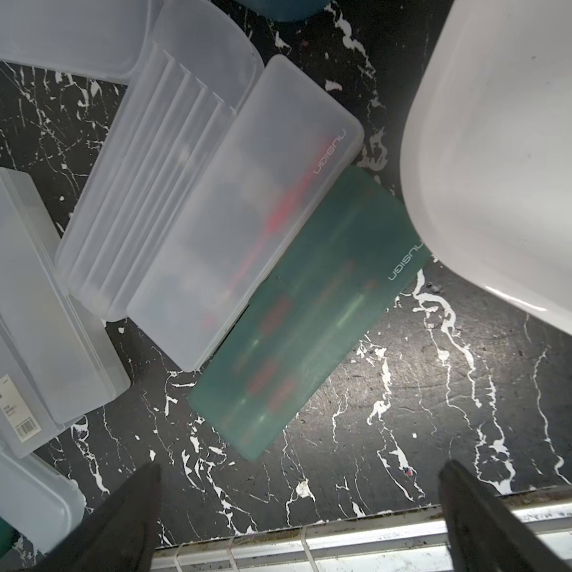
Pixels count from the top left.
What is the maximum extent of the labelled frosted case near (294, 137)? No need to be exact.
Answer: 19 centimeters
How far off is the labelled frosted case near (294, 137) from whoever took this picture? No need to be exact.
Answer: 20 centimeters
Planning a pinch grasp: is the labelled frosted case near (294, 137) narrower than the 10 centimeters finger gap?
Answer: yes
